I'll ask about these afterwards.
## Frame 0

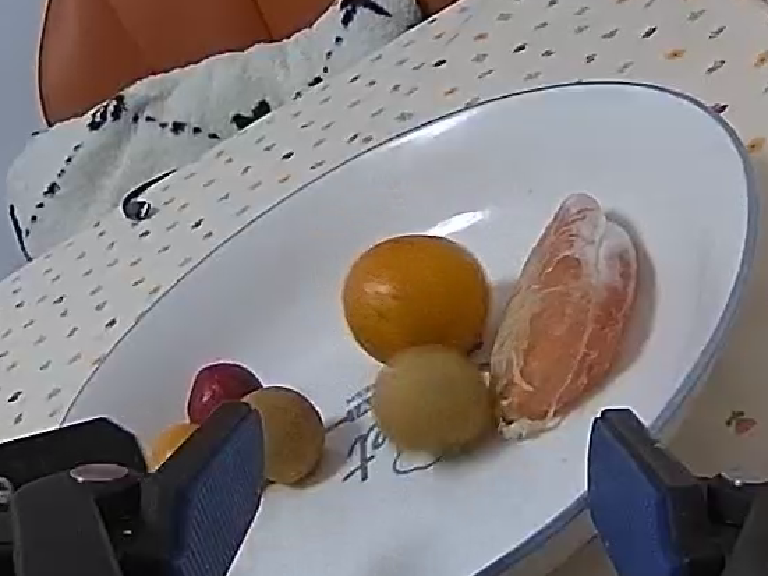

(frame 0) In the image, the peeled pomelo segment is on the right.
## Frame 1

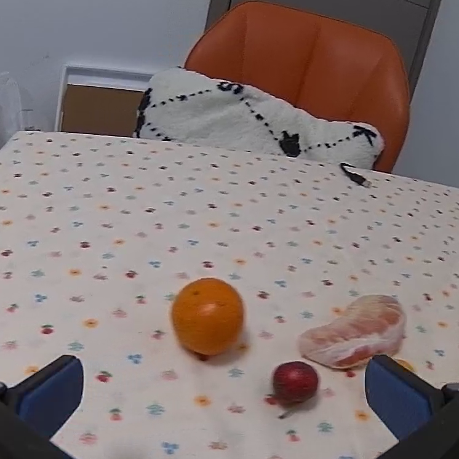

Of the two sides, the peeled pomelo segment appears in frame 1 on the right.
